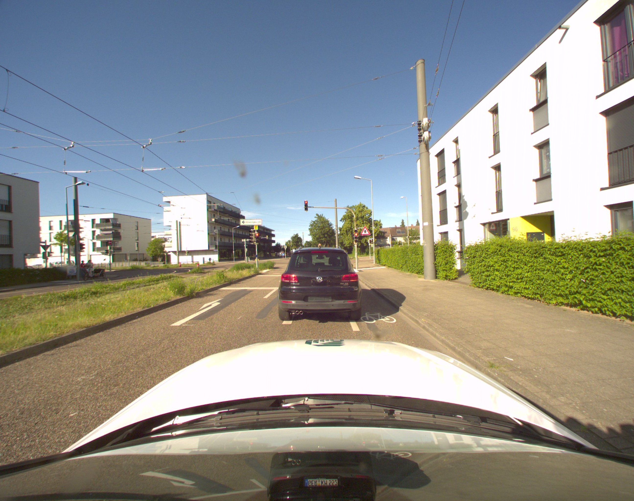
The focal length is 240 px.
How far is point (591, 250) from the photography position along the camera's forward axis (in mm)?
4575

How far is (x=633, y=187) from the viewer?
21.7ft

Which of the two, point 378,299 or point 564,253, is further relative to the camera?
point 378,299

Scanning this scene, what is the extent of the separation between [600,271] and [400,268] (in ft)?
38.2

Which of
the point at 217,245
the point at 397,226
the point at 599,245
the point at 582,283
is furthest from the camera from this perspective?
the point at 397,226

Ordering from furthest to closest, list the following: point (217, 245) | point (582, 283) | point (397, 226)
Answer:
point (397, 226), point (217, 245), point (582, 283)

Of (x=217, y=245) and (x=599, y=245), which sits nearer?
(x=599, y=245)

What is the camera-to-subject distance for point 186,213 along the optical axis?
5704cm

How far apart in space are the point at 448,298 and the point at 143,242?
8280 cm

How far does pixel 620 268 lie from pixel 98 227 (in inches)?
3190

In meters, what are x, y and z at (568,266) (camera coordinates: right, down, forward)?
(5.26, 0.36, 5.05)

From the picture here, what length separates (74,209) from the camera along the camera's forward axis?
24.0 meters

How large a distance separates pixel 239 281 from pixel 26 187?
81.4 ft

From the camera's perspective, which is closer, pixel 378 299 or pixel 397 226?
pixel 378 299

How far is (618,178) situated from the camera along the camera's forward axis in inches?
278

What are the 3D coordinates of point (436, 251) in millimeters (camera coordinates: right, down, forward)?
(5220, 98, 10736)

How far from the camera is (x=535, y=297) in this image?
619 cm

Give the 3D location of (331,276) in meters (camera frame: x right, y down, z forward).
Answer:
(0.21, 0.55, 4.77)

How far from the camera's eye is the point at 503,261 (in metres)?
6.84

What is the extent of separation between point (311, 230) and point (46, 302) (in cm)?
6294

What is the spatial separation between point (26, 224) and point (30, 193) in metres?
2.87

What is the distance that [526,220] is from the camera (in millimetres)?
10342

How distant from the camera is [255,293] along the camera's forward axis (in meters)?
8.85
